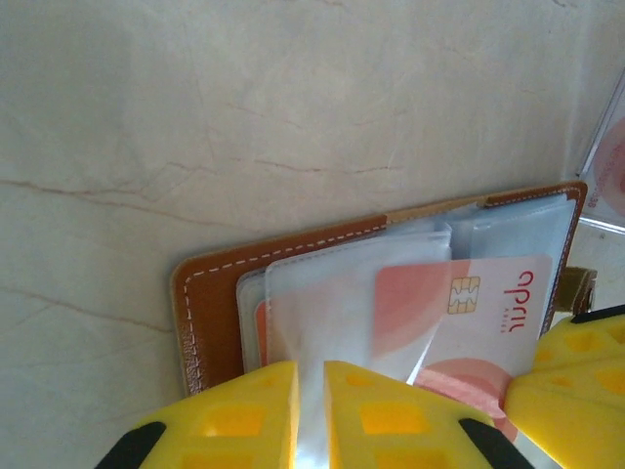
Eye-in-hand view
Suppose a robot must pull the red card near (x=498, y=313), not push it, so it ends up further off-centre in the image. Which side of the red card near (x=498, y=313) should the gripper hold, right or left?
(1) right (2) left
(1)
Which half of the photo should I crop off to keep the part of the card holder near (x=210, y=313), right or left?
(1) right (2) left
(1)
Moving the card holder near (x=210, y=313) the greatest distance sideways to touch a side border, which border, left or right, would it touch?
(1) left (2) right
(2)
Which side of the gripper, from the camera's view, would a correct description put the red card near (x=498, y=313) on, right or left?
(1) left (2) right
(2)
